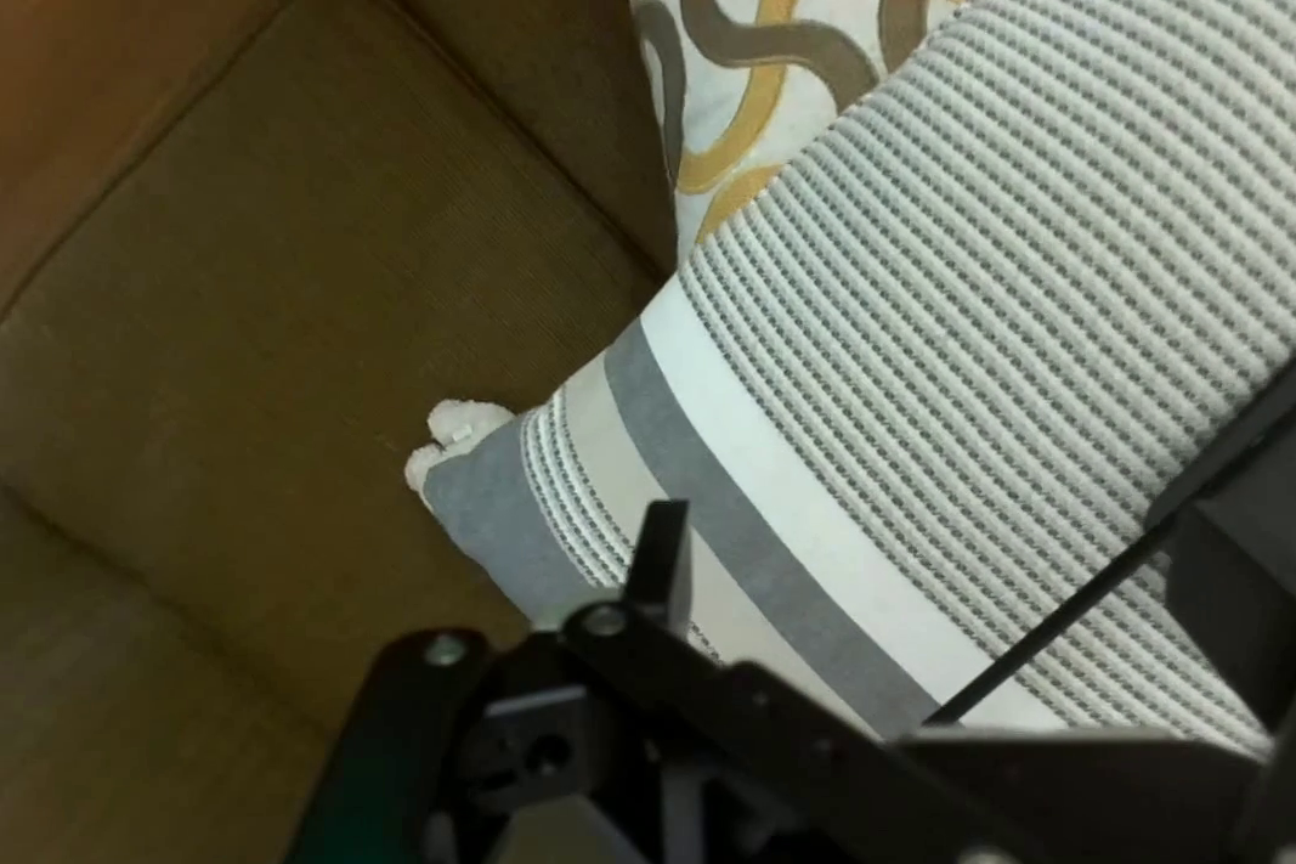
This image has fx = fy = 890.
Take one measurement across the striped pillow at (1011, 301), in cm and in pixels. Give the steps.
True size ≈ 17.7 cm
Edges: (859, 102), (1157, 492)
Size in the image = √((1157 - 859)² + (492 - 102)²) = 491 px
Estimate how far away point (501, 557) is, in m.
0.37
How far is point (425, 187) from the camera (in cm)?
69.8
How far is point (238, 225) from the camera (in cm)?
71.0
